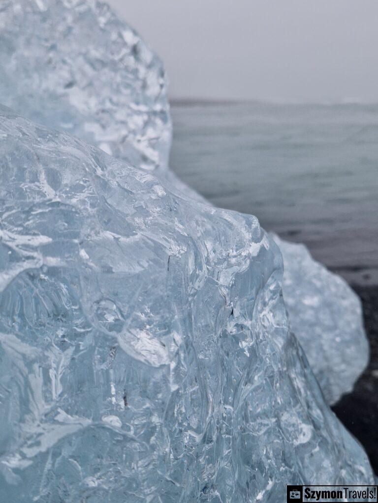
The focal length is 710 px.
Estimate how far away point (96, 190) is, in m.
1.13
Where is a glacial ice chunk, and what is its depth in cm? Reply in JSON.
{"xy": [323, 320], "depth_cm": 182.3}
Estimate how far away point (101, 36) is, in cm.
157.8
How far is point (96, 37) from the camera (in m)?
1.57
